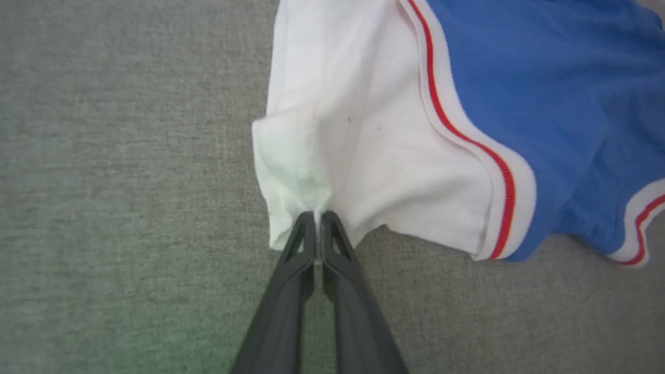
- Depth reading at the spot at pixel (x=282, y=320)?
- 6.1 cm
- Distance between the spot at pixel (x=345, y=286) and the spot at pixel (x=335, y=222) please
- 2.5 cm
- How much distance separates the camera from the spot at pixel (x=39, y=207)?
- 8.7 cm
- Which of the spot at pixel (x=345, y=286) or the spot at pixel (x=201, y=129) is the shorter distance from the camera?
- the spot at pixel (x=345, y=286)
- Tell me the distance from the camera to the spot at pixel (x=335, y=222).
- 9.0 cm
- Distance between the spot at pixel (x=282, y=320) and the spot at pixel (x=99, y=215) please
- 7.8 cm
- Give me the direct distance from the spot at pixel (x=39, y=207) to the spot at pixel (x=201, y=129).
- 6.0 cm
- Find the depth of the spot at pixel (x=475, y=306).
- 11.7 cm
